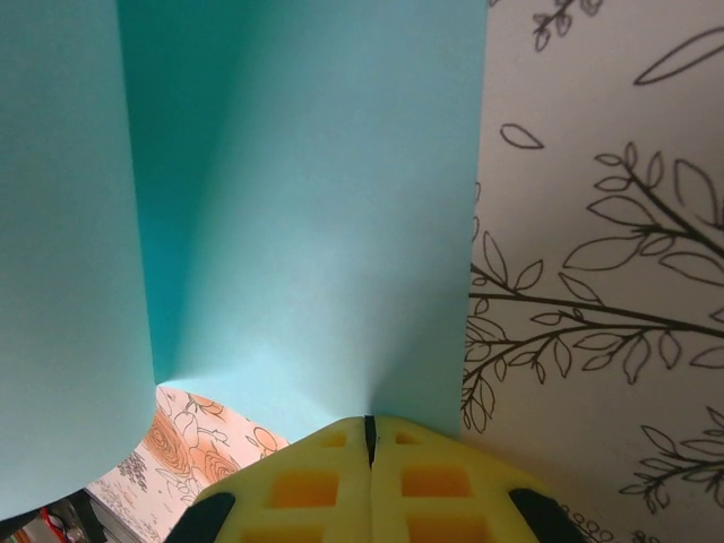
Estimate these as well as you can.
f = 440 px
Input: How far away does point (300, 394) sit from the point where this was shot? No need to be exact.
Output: about 11 cm
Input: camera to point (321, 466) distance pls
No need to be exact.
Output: about 7 cm
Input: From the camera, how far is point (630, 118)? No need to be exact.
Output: about 5 cm
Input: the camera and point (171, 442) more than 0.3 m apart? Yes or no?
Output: no
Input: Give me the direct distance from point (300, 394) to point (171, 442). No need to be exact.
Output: about 9 cm
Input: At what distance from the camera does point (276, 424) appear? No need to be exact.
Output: about 12 cm
